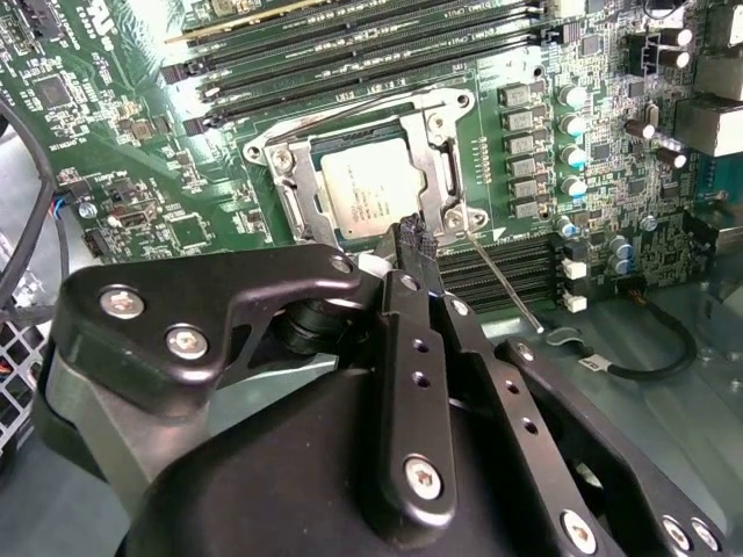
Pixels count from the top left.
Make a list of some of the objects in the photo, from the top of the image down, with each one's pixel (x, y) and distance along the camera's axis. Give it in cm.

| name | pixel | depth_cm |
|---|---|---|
| silver cylindrical capacitor | [669, 36] | 17.6 |
| silver cylindrical capacitor | [673, 58] | 17.7 |
| silver cylindrical capacitor | [575, 96] | 18.8 |
| black RAM slot | [214, 118] | 19.6 |
| metal CPU socket bracket | [428, 118] | 19.3 |
| silver cylindrical capacitor | [575, 125] | 19.3 |
| silver cylindrical capacitor | [636, 128] | 19.5 |
| green motherboard | [170, 128] | 20.0 |
| silver cylindrical capacitor | [572, 156] | 19.9 |
| silver cylindrical capacitor | [671, 158] | 20.0 |
| silver cylindrical capacitor | [571, 186] | 20.7 |
| silver cylindrical capacitor | [564, 226] | 21.7 |
| silver cylindrical capacitor | [620, 247] | 22.3 |
| black cable | [17, 263] | 17.9 |
| silver cylindrical capacitor | [620, 266] | 22.7 |
| black cable | [689, 355] | 19.9 |

